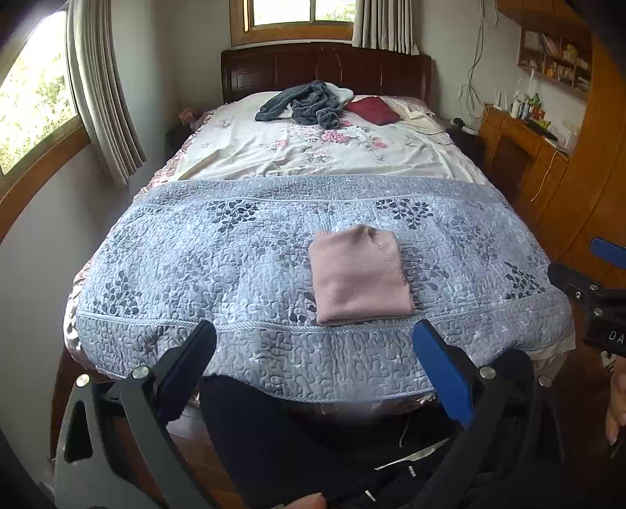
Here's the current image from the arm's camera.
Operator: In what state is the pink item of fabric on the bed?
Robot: It is folded and lying flat on the quilt.
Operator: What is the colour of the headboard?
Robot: Dark brown
Operator: Is the point at [319, 305] at less than 100 centimetres from the camera?
Robot: yes
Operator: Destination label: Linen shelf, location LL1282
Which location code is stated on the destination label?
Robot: LL1282
Operator: At what distance from the camera does the floral sheet located at [305, 153] appear?
Robot: 108.1 centimetres
Operator: How far does the blue-grey quilt located at [195, 266] lie from the point of view of this shot?
Robot: 59.7 centimetres
Operator: Need depth of the headboard located at [324, 66] from the camera.
Robot: 151.4 centimetres
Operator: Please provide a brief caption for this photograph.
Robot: Gripper facing a bed in a bedroom
